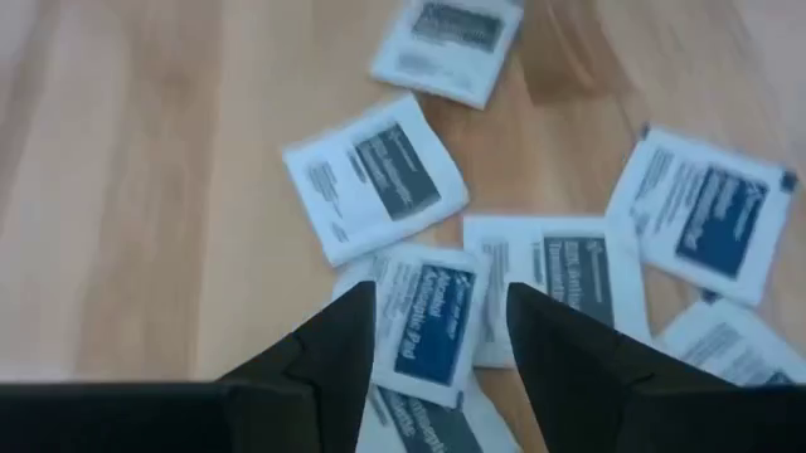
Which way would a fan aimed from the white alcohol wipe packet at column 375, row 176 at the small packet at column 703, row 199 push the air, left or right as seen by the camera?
right

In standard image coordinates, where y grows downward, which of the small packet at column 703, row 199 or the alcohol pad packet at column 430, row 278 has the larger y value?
the alcohol pad packet

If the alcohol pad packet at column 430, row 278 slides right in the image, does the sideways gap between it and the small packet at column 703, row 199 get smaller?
yes

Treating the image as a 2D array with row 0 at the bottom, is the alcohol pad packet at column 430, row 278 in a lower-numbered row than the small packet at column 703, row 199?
yes

